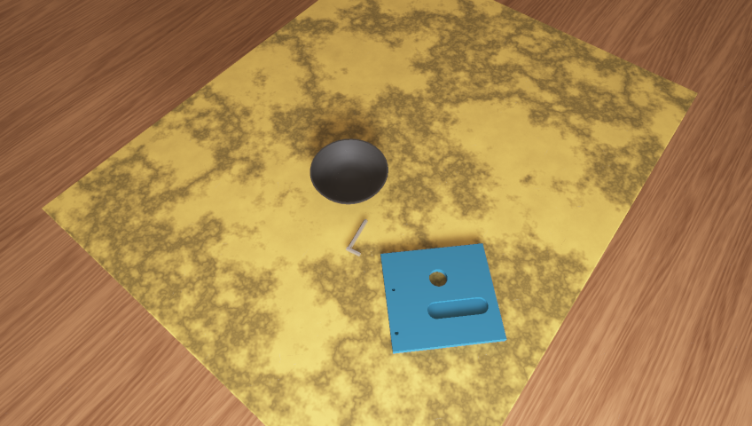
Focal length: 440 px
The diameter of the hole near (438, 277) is 3.1 centimetres.
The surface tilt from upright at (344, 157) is 47 deg.
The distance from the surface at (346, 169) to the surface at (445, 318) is 34.2 centimetres.
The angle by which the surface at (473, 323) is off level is 0 deg.
